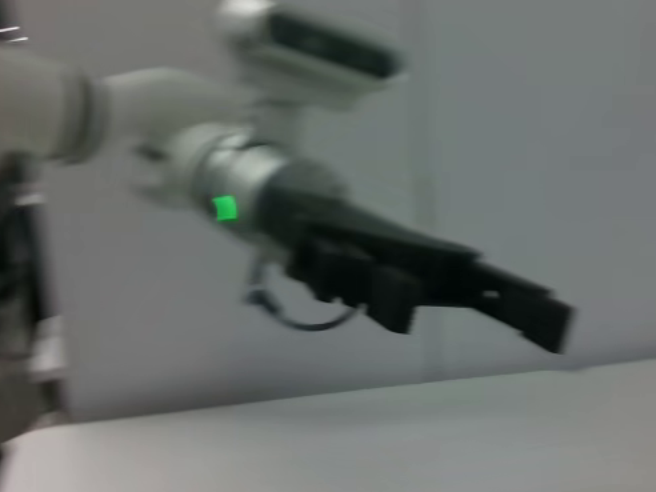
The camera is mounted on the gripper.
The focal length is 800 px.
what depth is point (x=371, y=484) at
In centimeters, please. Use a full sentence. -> The estimated depth of point (x=371, y=484) from the camera is 63.8 cm.
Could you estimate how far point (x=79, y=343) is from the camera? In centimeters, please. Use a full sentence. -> The distance from the camera to point (x=79, y=343) is 83.9 cm.
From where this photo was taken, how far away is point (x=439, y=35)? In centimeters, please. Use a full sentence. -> Looking through the camera, point (x=439, y=35) is about 85.5 cm away.
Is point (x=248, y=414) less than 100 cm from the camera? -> yep
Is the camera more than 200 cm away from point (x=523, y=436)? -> nope
